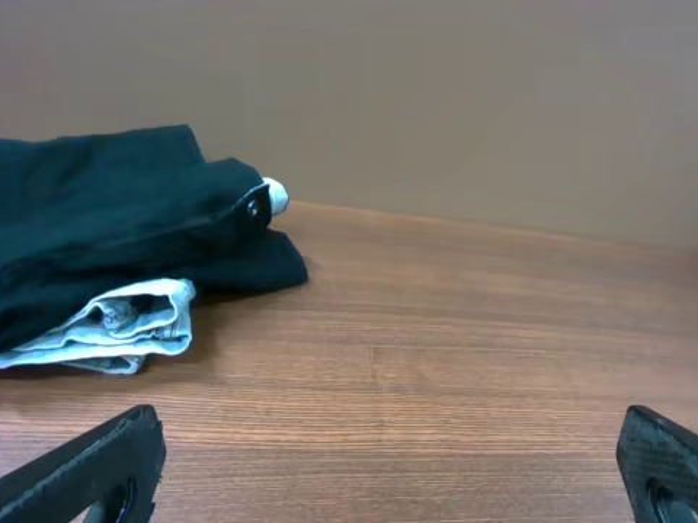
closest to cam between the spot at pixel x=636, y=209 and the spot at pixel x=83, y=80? The spot at pixel x=83, y=80
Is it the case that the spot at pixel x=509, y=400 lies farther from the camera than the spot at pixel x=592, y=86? No
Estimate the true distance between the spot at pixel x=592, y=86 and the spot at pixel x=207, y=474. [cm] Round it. 58 cm
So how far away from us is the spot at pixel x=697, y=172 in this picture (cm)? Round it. 62 cm
